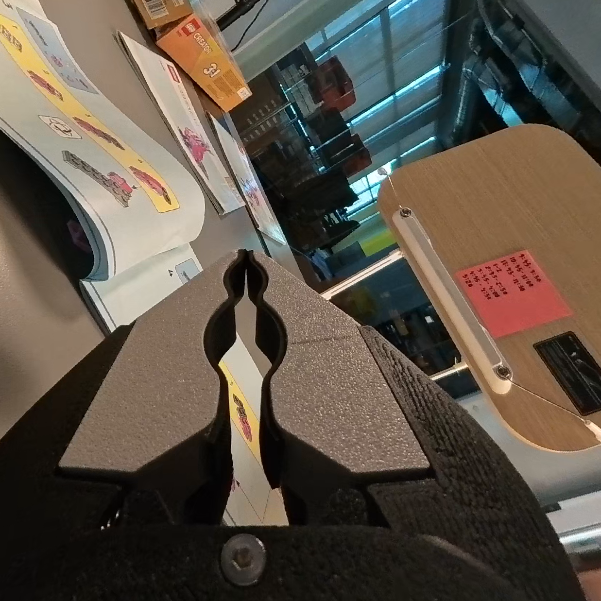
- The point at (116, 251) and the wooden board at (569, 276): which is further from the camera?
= wooden board at (569, 276)
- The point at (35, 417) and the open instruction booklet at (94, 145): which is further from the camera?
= open instruction booklet at (94, 145)
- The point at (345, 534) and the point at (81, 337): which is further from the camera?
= point at (81, 337)
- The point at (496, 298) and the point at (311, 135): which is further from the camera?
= point at (311, 135)
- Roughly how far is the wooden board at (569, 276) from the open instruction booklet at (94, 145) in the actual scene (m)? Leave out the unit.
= 0.452
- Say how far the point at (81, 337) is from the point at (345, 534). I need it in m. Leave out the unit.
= 0.133
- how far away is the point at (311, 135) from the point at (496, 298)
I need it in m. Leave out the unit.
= 4.387
